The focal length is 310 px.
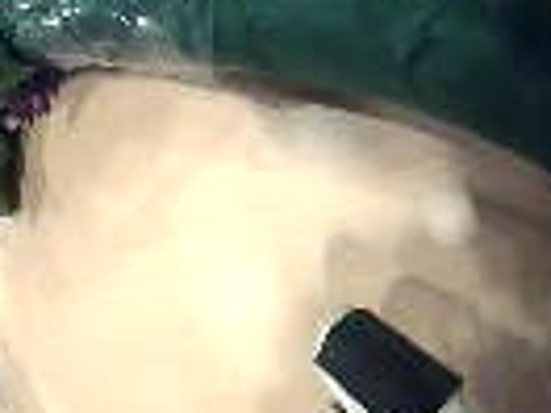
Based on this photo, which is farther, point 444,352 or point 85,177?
point 85,177

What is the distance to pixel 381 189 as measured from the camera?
9.7cm

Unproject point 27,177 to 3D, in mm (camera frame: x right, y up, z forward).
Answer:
(-153, 28, 164)

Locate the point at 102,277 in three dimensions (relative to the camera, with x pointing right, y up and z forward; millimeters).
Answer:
(-88, -34, 144)

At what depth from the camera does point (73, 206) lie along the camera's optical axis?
0.148 metres

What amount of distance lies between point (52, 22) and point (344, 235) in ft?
0.339

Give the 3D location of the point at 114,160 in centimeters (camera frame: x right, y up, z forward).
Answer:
(-7.0, 2.4, 13.3)

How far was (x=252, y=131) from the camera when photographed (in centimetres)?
11.0

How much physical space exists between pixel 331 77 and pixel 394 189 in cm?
4.2

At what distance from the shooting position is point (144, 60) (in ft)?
0.258

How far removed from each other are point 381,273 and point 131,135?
11.0 cm

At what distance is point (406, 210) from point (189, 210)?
0.075 meters

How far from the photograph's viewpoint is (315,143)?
103mm

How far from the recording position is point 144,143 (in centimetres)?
12.6

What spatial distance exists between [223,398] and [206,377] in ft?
0.040

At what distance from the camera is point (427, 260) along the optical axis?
3.66 inches

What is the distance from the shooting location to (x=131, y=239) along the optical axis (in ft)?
0.438

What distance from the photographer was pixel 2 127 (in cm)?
14.9

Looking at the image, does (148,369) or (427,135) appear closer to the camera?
(427,135)
